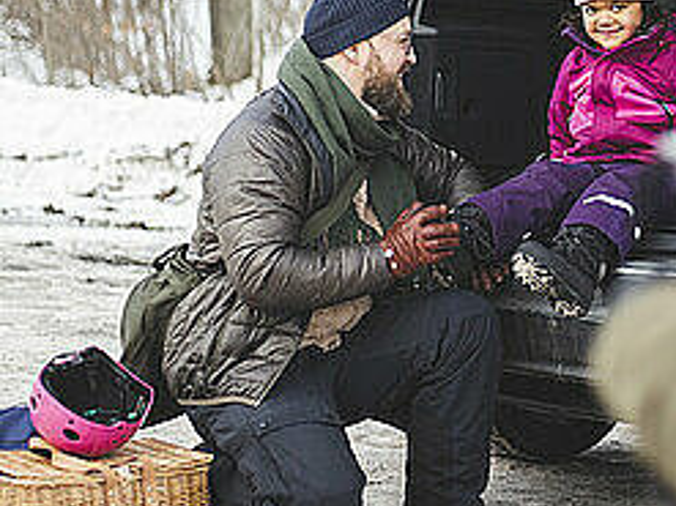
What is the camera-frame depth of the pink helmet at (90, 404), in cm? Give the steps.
Edges: (28, 403), (153, 403)
Actual span parallel to the image plane ≈ 26.7 cm
Span in the image = 153 − 28 = 125 px
Focal length ≈ 2050 px
Depth = focal length × actual span ÷ span in the image = 2050 × 26.7 ÷ 125 = 437.9 cm
